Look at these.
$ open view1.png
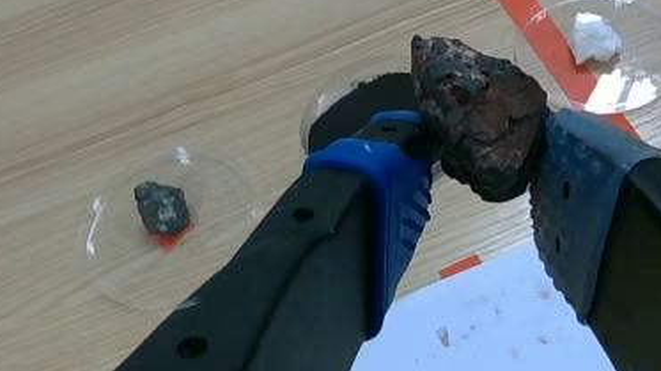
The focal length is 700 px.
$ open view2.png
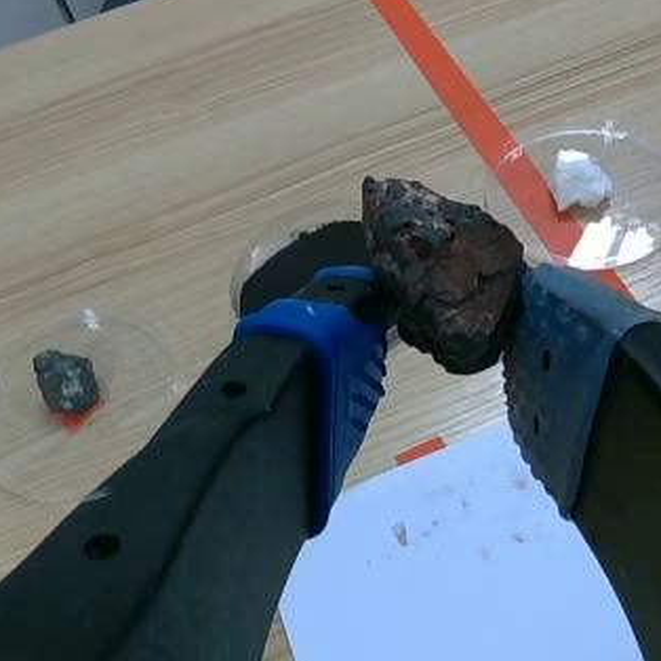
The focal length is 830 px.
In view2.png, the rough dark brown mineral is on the right.
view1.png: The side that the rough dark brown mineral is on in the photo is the right.
